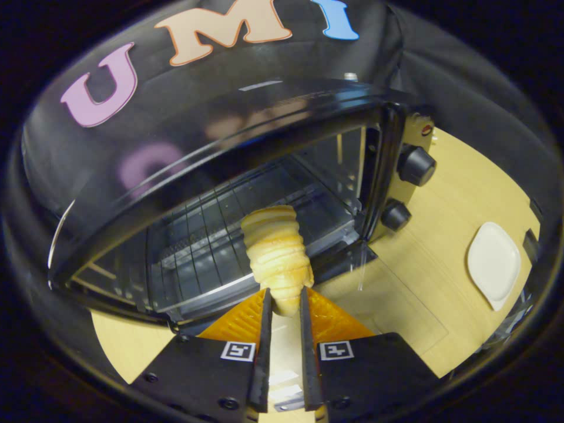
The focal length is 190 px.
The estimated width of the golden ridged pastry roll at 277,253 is 4.6 centimeters.
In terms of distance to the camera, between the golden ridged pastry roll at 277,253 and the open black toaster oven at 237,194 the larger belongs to the open black toaster oven.
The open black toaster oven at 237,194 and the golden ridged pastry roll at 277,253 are 17.8 centimeters apart.
